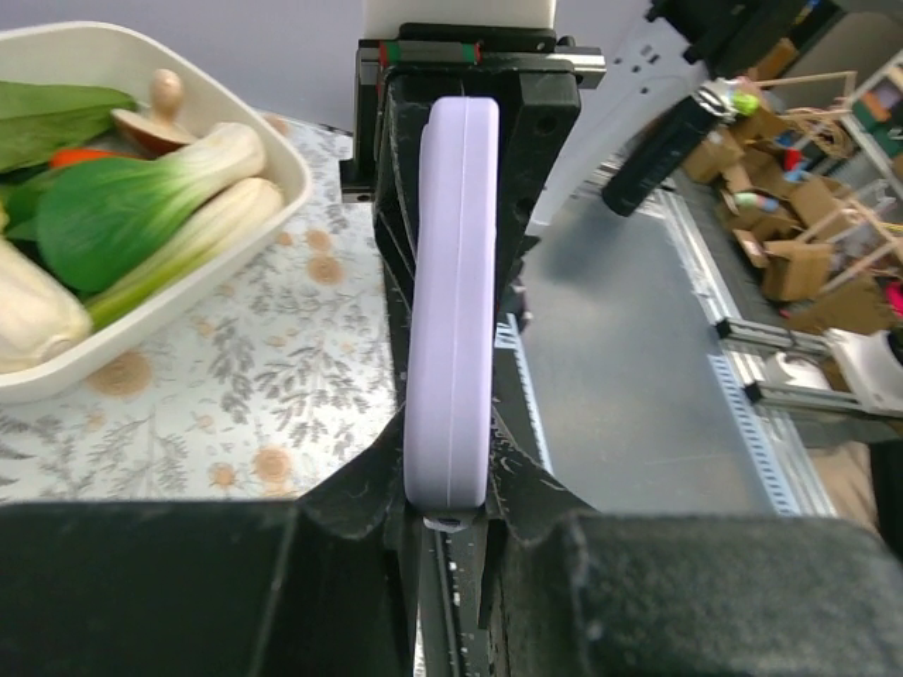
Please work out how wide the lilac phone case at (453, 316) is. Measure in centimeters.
1.2 centimeters
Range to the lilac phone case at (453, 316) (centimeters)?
8.0 centimeters
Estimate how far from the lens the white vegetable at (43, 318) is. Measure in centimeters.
34.3 centimeters
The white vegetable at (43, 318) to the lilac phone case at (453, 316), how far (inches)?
14.6 inches
